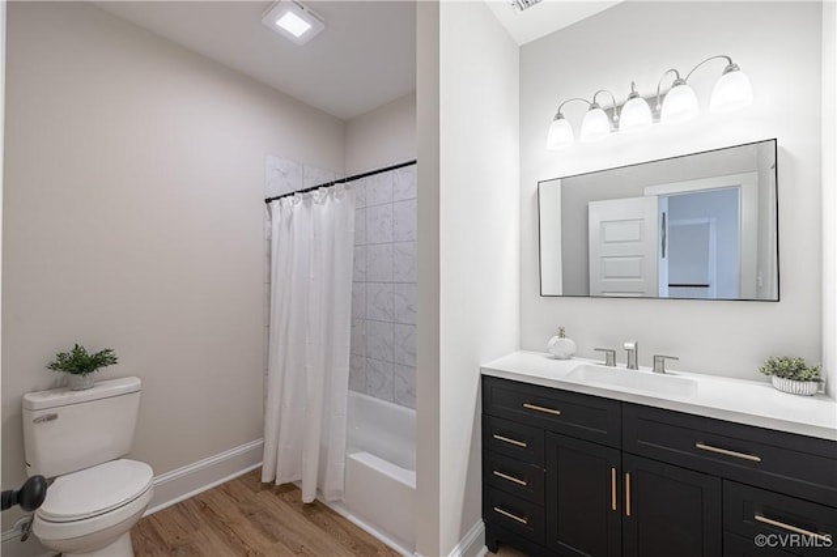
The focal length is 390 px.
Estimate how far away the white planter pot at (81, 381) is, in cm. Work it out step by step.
Edge pixels: (67, 382), (95, 381)
Real size ≈ 13.5 cm
Apparent size = √((95 − 67)² + (382 − 381)²) = 28 px
Depth = focal length × real size ÷ apparent size = 390 × 13.5 ÷ 28 = 188.0 cm
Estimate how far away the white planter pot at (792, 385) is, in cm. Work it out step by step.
Edge pixels: (770, 383), (819, 389)
Real size ≈ 19.2 cm
Apparent size = √((819 − 770)² + (389 − 383)²) = 49 px
Depth = focal length × real size ÷ apparent size = 390 × 19.2 ÷ 49 = 152.8 cm
